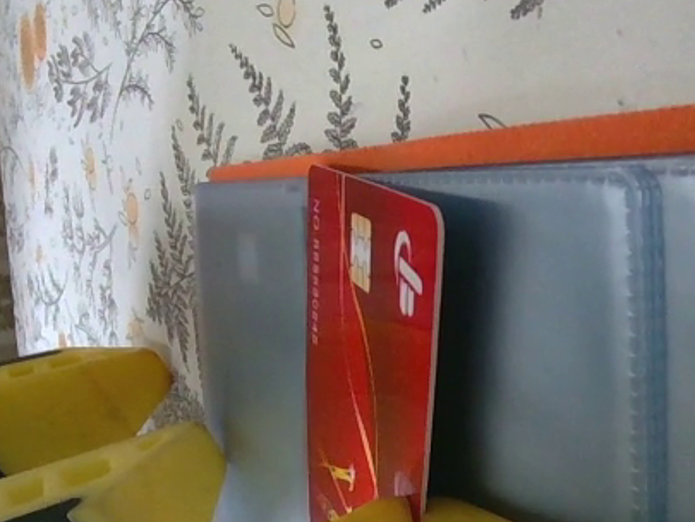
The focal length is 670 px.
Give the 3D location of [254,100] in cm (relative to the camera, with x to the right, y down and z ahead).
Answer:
(-2.1, -3.6, 15.6)

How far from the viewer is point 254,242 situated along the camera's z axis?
14.0cm

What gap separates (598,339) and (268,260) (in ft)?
0.25

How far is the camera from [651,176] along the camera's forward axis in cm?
6.6

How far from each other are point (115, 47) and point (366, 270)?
18.4cm

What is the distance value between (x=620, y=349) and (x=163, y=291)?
177 millimetres

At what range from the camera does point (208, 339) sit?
167 millimetres

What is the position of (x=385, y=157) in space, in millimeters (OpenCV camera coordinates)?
(6, -17, 112)

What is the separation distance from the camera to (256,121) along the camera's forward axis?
6.12 inches

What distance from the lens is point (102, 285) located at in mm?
291

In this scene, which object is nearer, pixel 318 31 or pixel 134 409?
pixel 318 31

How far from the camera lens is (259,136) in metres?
0.15

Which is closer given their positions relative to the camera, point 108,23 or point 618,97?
point 618,97

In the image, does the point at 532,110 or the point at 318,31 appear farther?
the point at 318,31

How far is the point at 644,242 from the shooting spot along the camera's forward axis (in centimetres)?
6.6

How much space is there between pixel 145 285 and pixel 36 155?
193mm

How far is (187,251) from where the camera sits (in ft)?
0.66

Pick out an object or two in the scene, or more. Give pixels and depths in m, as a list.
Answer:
- red credit card [371,347]: 0.099 m
